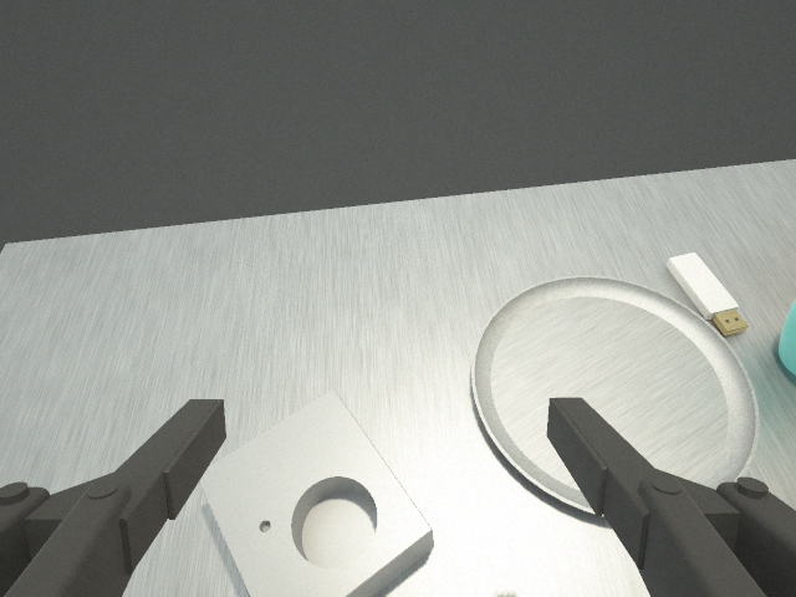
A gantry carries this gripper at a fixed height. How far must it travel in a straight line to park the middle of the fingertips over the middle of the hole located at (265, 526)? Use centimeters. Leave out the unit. 5.6
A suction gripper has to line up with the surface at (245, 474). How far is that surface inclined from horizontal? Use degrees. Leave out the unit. 0
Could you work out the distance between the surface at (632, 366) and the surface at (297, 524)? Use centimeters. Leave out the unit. 17.8
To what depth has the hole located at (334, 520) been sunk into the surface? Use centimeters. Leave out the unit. 1.9
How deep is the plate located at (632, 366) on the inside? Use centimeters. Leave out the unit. 0.7
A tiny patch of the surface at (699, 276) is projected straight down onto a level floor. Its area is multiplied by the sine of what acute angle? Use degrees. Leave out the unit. 90
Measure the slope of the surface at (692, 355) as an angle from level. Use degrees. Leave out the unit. 0
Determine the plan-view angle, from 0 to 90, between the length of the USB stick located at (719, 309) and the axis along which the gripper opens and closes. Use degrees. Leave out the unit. 78
